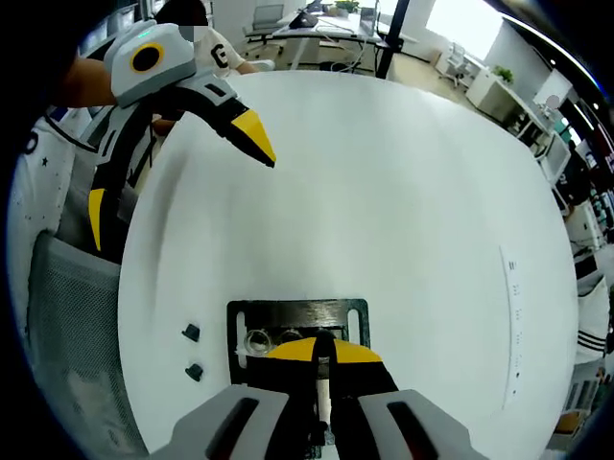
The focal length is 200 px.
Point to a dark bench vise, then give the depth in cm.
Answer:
(298, 310), 14.5 cm

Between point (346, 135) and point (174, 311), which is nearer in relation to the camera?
point (174, 311)

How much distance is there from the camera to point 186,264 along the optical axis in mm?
193

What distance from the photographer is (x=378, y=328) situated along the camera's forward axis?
0.184m

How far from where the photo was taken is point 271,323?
0.451 feet

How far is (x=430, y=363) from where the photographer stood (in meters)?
0.170

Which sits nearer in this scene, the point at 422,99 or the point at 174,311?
the point at 174,311

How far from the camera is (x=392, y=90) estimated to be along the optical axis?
14.13 inches

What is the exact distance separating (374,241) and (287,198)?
10.9cm

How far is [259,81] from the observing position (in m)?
0.336

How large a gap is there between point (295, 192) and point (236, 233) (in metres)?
0.083

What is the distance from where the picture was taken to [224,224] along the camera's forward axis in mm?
212

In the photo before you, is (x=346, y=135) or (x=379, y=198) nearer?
(x=379, y=198)

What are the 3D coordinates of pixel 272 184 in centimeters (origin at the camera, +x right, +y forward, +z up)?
(-5.2, 23.5, 6.9)

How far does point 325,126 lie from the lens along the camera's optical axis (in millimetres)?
281

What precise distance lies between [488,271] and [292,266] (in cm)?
27.4

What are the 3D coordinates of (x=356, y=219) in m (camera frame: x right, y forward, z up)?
(0.045, 0.224, 0.024)

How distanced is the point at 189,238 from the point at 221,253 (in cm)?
4.9
